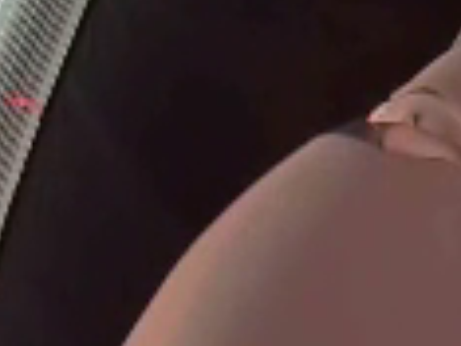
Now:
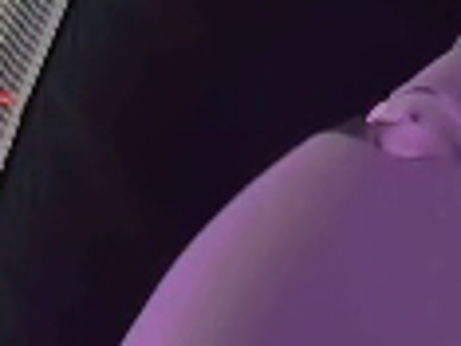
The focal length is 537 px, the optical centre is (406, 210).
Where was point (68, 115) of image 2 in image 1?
[87, 120]
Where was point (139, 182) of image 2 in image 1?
[159, 186]
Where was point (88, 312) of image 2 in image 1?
[109, 315]
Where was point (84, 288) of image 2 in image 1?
[105, 291]
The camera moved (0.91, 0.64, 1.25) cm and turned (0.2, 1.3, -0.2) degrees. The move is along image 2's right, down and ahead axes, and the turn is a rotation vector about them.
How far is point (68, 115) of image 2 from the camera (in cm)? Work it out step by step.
In image 1: (87, 120)
Lens distortion: too large to triangulate
Estimated depth ≈ 106.4 cm
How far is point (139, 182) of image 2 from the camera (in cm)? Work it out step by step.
In image 1: (159, 186)
Lens distortion: too large to triangulate
Estimated depth ≈ 89.7 cm
